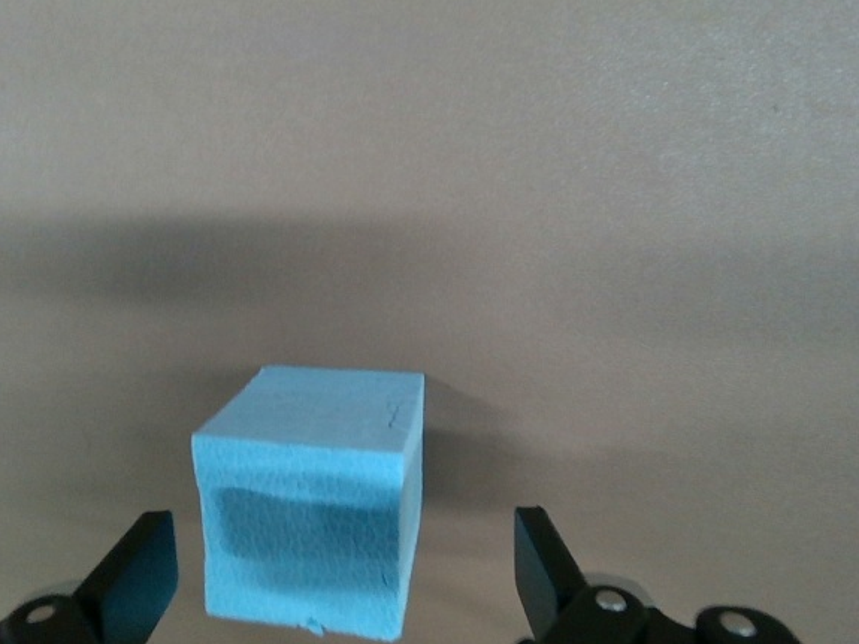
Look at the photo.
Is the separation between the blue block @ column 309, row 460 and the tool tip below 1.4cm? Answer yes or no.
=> No
